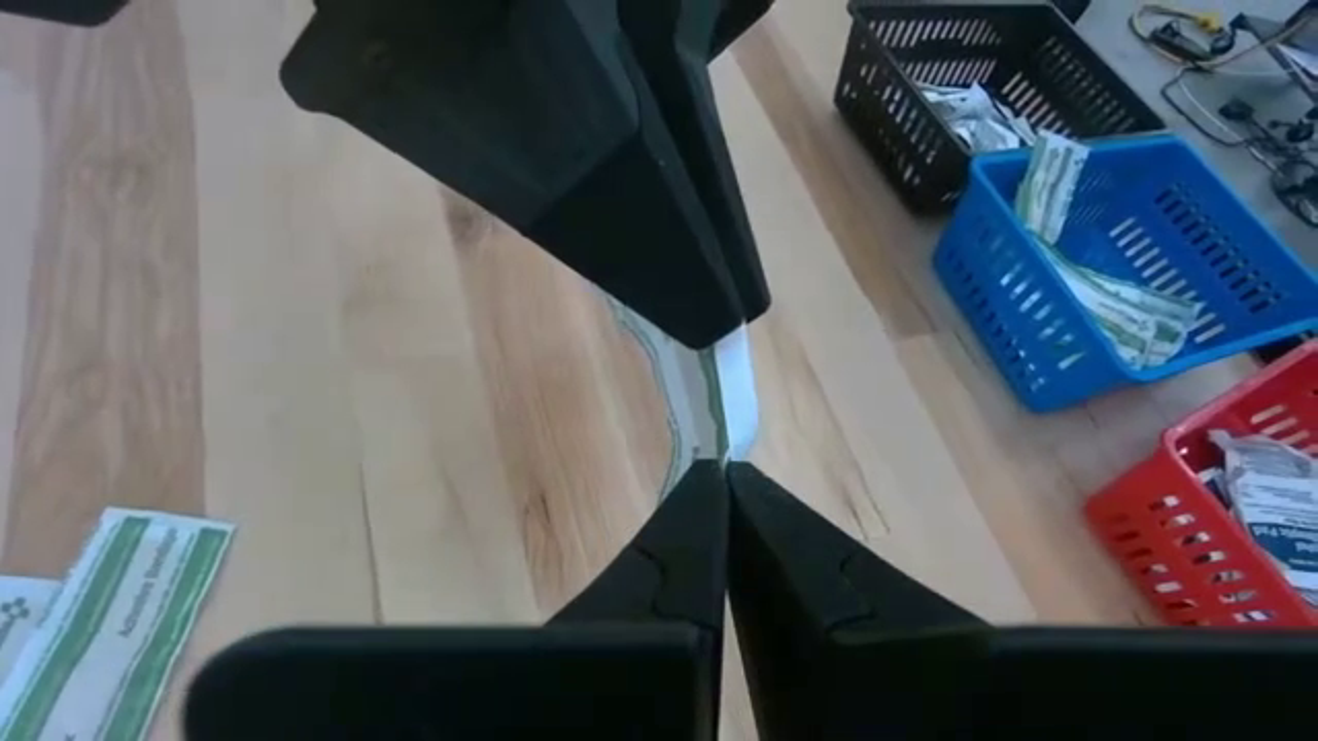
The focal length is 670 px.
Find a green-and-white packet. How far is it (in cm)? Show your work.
Location: (85, 682)
Opposite edges: (52, 605), (173, 658)
Size in the image = √((173 − 52)² + (658 − 605)²) = 132 px
Actual size ≈ 3.4 cm
Distance from the camera = focal length × actual size ÷ size in the image = 670 × 3.4 ÷ 132 = 17.3 cm
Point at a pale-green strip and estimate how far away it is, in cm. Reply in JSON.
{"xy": [108, 577], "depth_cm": 18.1}
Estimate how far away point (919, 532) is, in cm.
25.4
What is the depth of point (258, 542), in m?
0.195
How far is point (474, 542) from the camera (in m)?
0.210
